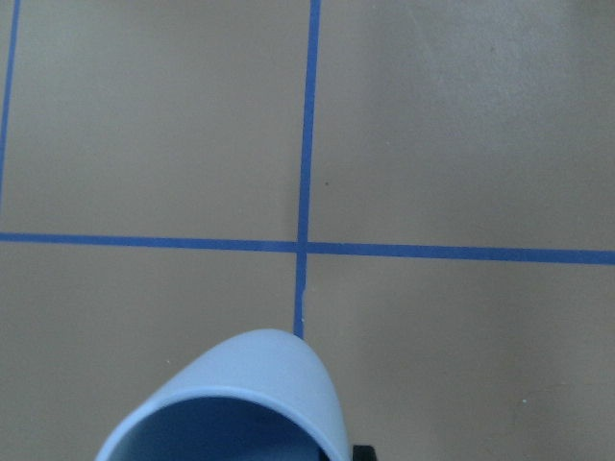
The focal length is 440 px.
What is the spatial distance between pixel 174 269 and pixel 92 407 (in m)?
0.17

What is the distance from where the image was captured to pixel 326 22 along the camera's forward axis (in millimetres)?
401

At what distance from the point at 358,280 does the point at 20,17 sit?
0.51m

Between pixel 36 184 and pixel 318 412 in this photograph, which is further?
pixel 36 184

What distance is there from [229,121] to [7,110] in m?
0.29

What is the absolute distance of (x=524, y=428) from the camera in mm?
322

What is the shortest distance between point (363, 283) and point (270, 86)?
201mm

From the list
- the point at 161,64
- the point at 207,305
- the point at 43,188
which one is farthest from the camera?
the point at 43,188

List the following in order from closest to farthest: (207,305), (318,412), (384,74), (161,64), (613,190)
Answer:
(318,412), (613,190), (384,74), (207,305), (161,64)

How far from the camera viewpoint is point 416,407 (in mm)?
347

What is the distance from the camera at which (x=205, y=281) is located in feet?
1.37

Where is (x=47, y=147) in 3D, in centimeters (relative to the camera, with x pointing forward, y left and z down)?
(49.7, 29.2, -9.2)

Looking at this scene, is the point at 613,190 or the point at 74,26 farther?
the point at 74,26

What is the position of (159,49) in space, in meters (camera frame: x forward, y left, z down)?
(0.459, 0.154, -0.186)

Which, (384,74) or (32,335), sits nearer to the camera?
(384,74)

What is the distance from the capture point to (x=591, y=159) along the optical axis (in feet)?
1.06

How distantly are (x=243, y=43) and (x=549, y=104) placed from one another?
274 mm

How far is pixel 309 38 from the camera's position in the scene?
1.328 ft

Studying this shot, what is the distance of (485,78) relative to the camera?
35.2 centimetres

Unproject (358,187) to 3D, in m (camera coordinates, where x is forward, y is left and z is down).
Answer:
(0.378, -0.044, -0.035)

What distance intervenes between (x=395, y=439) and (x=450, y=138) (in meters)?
0.24

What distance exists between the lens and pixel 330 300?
14.83 inches

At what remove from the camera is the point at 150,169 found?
17.69 inches
